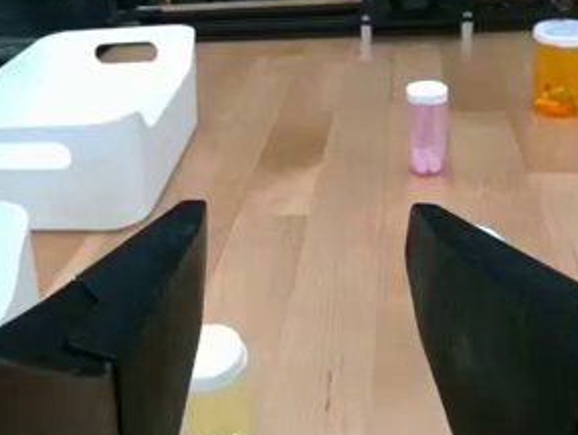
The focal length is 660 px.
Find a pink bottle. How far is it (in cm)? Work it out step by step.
Location: (429, 94)
Endpoints: (427, 81), (427, 175)
Apparent size = 175 − 81 = 94 px
Real size ≈ 6.5 cm
Distance = focal length × real size ÷ apparent size = 660 × 6.5 ÷ 94 = 45.6 cm
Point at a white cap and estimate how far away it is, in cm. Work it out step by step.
Location: (221, 349)
Endpoints: (220, 324), (220, 387)
Apparent size = 387 − 324 = 63 px
Real size ≈ 2.3 cm
Distance = focal length × real size ÷ apparent size = 660 × 2.3 ÷ 63 = 24.1 cm
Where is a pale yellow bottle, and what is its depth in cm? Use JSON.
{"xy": [221, 395], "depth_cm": 24.2}
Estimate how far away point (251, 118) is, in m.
0.582
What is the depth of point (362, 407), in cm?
28.8
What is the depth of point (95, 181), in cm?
41.5
